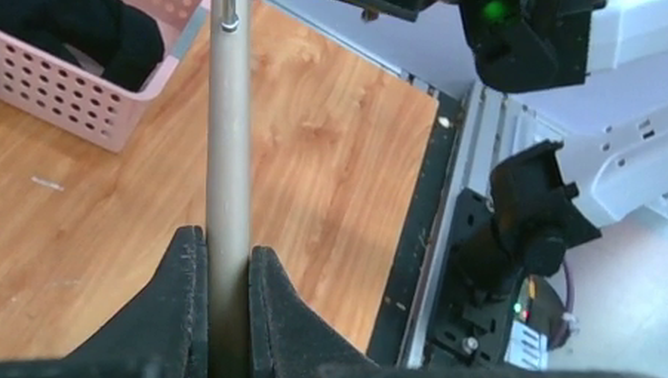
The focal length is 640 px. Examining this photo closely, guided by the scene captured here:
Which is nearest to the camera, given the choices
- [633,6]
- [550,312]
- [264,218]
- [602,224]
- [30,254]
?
[633,6]

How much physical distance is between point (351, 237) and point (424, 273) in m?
0.077

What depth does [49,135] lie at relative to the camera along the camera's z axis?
0.515 m

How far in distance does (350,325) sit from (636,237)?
426 mm

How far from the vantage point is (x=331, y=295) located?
1.823 ft

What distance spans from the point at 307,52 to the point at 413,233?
24.5 cm

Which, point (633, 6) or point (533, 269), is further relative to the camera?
point (533, 269)

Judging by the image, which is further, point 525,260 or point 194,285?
point 525,260

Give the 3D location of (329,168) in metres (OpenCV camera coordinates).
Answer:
(-0.007, -0.021, 0.646)

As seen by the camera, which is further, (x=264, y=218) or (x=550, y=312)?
(x=550, y=312)

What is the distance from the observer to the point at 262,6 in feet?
2.478

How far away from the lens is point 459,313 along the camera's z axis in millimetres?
600

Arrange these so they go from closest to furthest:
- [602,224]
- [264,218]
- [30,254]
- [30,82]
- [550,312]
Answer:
[30,254], [30,82], [602,224], [264,218], [550,312]

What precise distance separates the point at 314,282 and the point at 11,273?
0.807ft

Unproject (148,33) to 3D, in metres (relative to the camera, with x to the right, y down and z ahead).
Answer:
(-0.164, -0.137, 0.544)

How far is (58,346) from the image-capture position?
421mm

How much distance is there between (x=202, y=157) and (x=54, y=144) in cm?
13.2

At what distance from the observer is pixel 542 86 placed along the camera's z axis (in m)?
0.402

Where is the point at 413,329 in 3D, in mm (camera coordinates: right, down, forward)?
(66, 122, 574)

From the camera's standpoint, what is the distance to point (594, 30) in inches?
15.19

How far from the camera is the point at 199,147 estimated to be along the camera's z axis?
1.917ft

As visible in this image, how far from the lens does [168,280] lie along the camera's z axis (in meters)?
0.107

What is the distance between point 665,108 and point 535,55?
0.579 ft
